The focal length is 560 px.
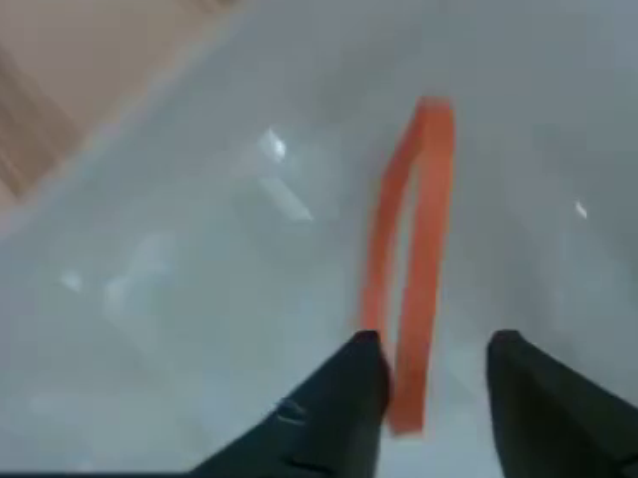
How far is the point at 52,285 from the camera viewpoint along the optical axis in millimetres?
175

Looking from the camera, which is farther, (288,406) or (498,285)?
(498,285)

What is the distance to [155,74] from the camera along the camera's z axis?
16.2 cm

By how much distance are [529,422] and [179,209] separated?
11.5cm

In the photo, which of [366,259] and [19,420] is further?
[19,420]

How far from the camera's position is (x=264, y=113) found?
0.155 metres

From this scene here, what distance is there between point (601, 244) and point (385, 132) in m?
0.063

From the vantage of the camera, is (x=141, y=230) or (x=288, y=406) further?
(x=141, y=230)

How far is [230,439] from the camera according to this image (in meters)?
0.166

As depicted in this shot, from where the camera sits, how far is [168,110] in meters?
0.162

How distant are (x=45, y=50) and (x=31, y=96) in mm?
13

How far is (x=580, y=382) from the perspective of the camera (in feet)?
0.254

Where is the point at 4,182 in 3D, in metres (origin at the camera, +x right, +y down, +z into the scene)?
(-0.090, -0.016, 0.176)

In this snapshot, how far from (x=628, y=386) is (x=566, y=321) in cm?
2.4

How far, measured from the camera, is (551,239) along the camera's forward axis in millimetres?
139

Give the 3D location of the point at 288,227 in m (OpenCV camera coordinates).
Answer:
(-0.008, -0.003, 0.156)

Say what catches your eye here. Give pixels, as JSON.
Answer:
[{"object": "orange rubber band", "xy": [412, 259]}]

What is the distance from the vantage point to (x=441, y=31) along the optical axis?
5.63 inches
